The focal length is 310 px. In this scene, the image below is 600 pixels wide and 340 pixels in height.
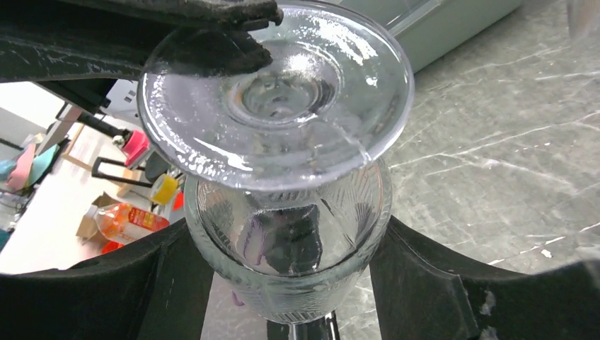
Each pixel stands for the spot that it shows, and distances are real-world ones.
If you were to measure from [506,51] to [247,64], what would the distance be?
1.651 ft

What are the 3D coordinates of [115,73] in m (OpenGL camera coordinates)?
(-0.049, 0.025, -0.079)

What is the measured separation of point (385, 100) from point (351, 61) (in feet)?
0.051

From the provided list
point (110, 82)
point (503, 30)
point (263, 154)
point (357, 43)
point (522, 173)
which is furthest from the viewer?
point (503, 30)

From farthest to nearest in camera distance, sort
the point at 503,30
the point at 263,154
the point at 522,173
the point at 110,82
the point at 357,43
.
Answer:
1. the point at 503,30
2. the point at 110,82
3. the point at 522,173
4. the point at 357,43
5. the point at 263,154

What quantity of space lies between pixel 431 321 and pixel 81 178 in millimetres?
2950

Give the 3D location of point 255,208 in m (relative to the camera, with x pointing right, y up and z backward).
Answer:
(-0.016, -0.012, -0.096)

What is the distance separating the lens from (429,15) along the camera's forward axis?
0.439 metres

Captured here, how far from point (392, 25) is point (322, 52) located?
433 millimetres

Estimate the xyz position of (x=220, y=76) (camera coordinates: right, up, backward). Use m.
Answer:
(-0.021, 0.023, -0.075)

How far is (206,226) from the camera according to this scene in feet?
0.338

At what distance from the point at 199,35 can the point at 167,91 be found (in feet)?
0.056

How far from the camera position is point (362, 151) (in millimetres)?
74

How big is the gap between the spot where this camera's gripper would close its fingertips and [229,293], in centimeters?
49.0

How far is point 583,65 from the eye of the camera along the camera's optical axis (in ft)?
1.208

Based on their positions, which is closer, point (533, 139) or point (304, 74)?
point (304, 74)

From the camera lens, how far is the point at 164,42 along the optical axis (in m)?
0.076

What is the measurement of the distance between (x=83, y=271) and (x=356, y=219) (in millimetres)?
76

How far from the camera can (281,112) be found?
0.074m

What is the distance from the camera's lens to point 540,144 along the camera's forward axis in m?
0.354

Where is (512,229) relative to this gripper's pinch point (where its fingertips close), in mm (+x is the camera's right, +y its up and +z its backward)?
(232, -47, -182)

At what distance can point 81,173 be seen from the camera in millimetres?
2415

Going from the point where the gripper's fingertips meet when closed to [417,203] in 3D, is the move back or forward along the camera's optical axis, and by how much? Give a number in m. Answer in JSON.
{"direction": "forward", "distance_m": 0.270}

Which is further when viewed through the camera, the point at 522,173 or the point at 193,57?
the point at 522,173

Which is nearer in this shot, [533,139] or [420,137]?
[533,139]

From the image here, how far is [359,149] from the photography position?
7.4cm

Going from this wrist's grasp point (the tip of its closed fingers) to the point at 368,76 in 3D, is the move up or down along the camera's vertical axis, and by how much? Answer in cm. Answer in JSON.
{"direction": "up", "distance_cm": 4.4}
